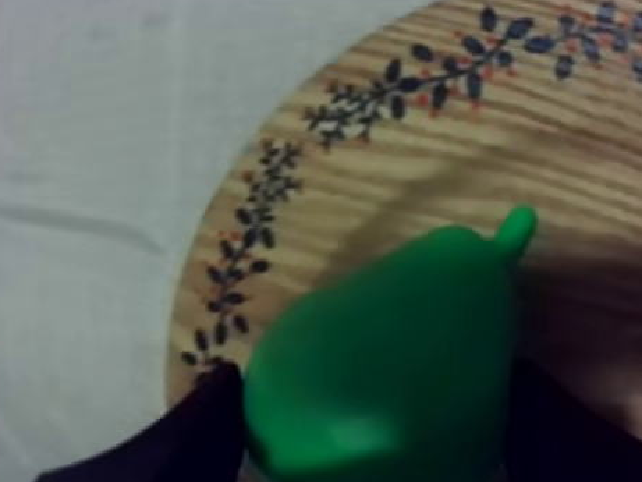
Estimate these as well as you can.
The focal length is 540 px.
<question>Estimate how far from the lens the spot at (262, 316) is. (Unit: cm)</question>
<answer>Around 20.3 cm</answer>
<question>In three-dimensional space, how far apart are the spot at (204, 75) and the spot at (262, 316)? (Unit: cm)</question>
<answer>Around 10.8 cm</answer>
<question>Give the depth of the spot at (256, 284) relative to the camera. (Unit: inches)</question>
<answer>Around 8.0 in</answer>
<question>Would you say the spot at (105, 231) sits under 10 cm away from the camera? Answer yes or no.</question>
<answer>No</answer>
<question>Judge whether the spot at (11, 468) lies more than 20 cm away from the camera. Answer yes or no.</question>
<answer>Yes</answer>
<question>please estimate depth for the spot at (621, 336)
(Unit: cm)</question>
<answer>Around 14.8 cm</answer>
